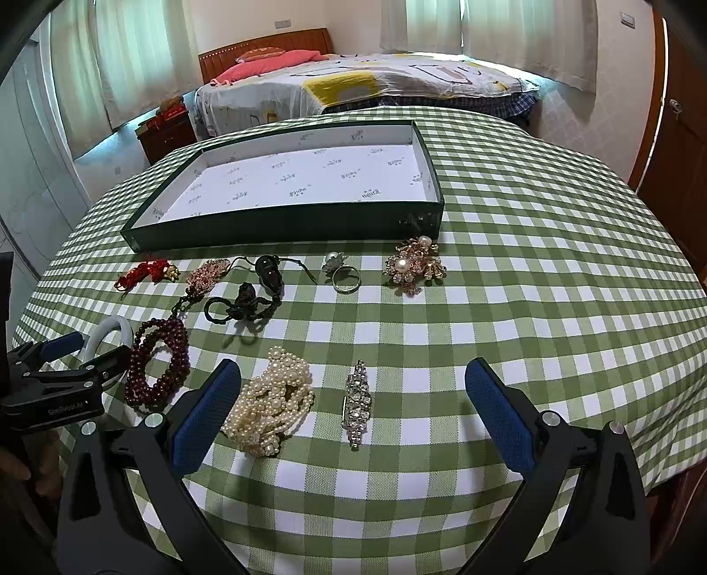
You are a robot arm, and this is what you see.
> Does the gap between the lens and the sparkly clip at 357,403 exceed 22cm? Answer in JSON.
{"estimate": false}
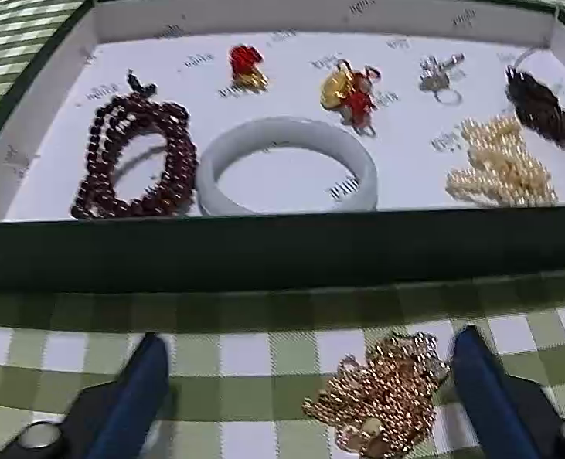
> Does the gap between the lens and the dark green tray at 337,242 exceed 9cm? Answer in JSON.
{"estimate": true}
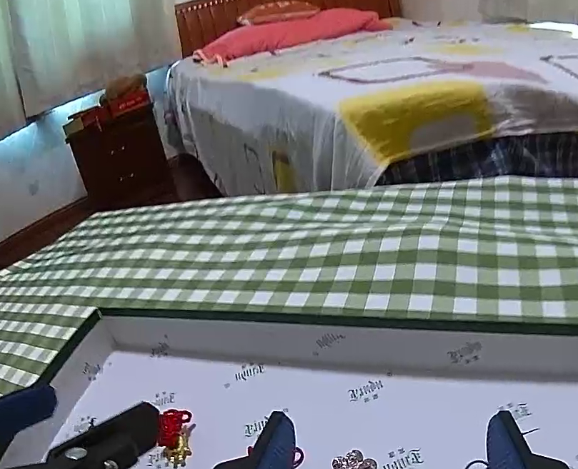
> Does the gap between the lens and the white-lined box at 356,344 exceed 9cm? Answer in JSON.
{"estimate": true}
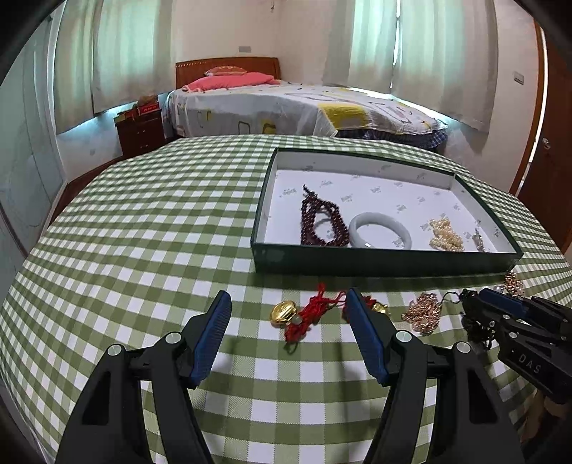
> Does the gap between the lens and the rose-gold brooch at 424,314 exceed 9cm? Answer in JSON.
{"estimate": true}
